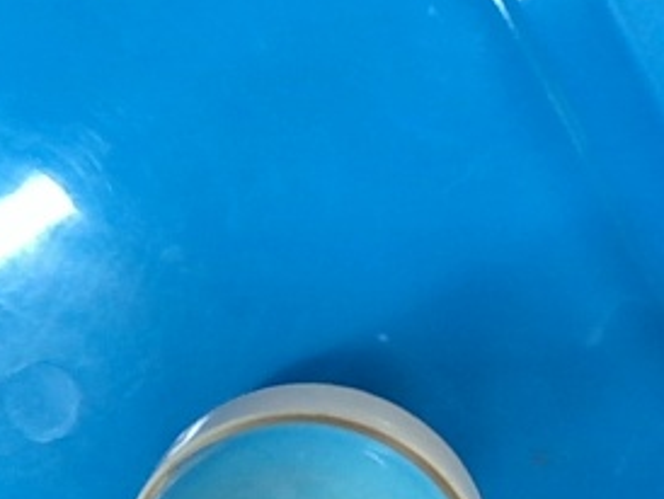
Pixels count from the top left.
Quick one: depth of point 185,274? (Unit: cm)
Approximately 17.8 centimetres
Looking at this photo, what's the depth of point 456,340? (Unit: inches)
Approximately 6.8 inches
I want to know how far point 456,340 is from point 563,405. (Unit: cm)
Approximately 2.3 centimetres
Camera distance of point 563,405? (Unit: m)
Approximately 0.173 metres
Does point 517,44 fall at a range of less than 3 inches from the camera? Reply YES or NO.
NO
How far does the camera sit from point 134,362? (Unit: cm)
Approximately 18.3 centimetres
